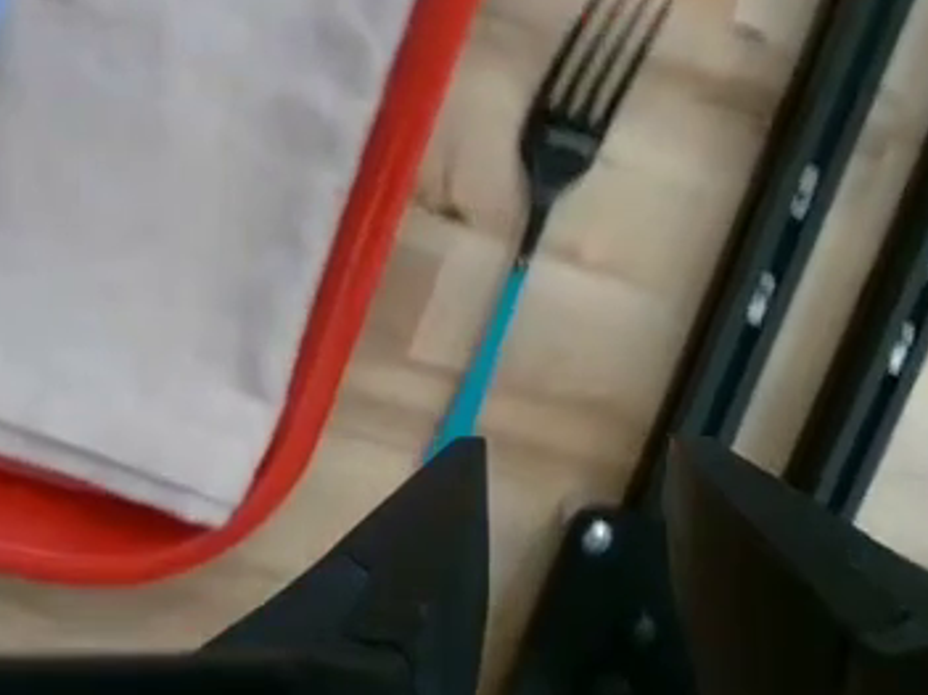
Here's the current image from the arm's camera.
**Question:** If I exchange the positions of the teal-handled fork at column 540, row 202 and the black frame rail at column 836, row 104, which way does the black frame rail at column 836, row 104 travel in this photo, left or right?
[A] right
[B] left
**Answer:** B

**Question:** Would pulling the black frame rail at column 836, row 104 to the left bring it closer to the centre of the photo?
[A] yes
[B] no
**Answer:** A

